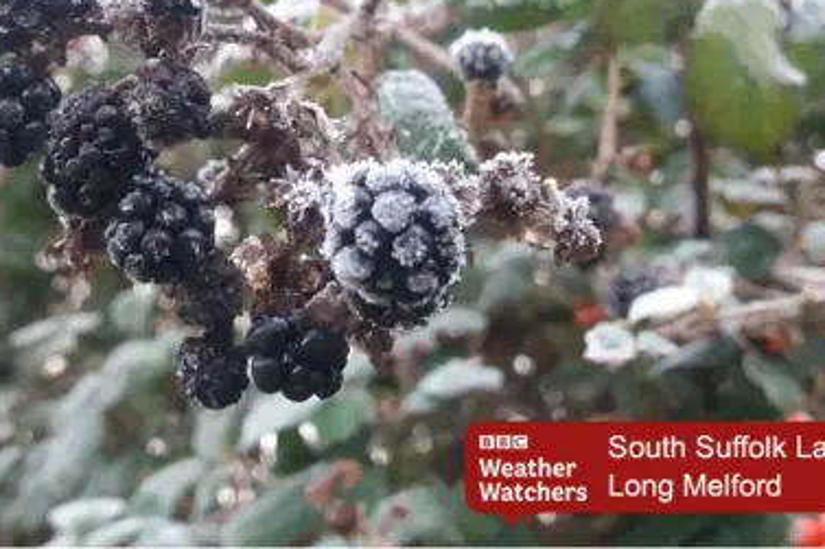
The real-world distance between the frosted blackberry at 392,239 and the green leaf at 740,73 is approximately 12.4 cm.
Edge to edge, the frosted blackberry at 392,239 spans 1.6 cm.
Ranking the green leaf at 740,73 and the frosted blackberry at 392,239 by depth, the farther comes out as the green leaf.
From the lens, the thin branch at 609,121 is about 29.4 cm away.
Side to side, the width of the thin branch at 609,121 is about 0.3 cm.
